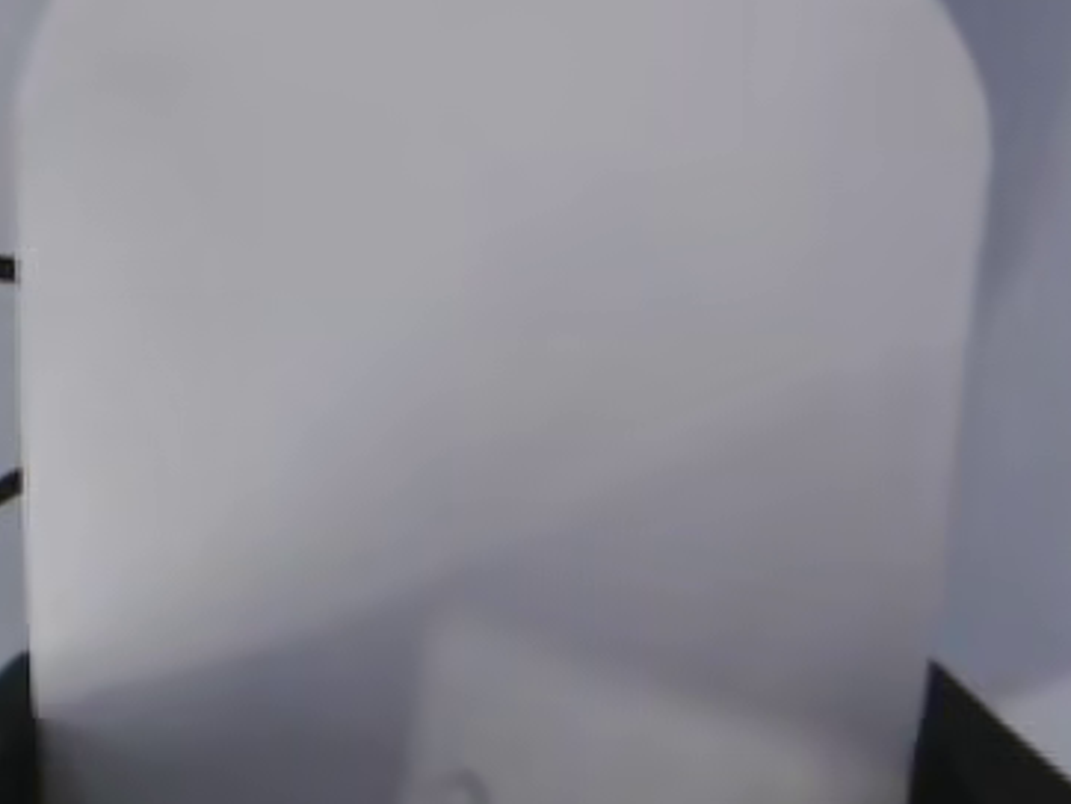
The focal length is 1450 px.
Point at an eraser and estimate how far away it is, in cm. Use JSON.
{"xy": [495, 453], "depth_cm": 9.5}
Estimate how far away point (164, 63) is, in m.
0.090
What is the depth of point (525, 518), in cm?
9.6
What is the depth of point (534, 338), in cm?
9.3
